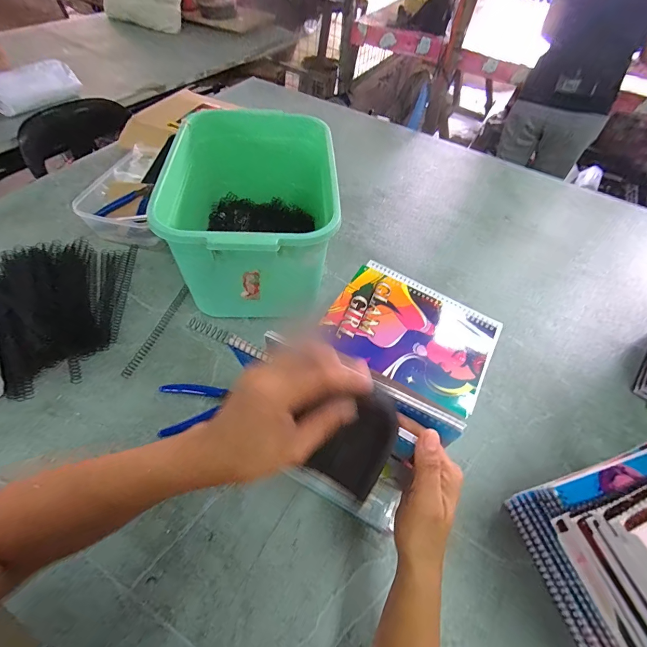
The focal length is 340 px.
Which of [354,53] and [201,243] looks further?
[354,53]

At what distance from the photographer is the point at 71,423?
446 millimetres

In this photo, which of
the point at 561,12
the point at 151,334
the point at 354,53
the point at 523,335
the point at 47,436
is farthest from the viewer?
the point at 354,53

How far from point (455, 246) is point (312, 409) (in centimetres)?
61.7

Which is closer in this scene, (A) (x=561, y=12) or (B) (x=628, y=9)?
(B) (x=628, y=9)

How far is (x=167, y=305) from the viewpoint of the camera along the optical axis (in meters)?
0.55

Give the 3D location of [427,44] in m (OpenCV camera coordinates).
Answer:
(0.533, -1.428, 1.731)

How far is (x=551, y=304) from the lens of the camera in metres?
0.64

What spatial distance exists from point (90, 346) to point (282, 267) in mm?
314

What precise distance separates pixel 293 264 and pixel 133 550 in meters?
0.38

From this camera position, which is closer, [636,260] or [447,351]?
[447,351]

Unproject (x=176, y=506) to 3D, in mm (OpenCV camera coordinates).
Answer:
(-173, 214, 396)

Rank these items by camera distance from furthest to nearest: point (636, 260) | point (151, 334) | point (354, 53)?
point (354, 53)
point (636, 260)
point (151, 334)

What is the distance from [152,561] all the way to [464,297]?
596 millimetres

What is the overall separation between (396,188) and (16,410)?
830 millimetres

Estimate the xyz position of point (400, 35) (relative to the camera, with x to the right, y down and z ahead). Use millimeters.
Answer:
(404, -1520, 1781)

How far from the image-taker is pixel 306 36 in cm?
209.9

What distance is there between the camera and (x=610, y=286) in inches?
27.30

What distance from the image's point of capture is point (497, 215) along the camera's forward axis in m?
0.81

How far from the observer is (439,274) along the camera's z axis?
65.5 cm

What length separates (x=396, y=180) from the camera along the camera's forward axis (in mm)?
852

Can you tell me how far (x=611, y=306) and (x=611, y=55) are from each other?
4.056 ft

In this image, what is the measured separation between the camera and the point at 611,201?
86.8 centimetres
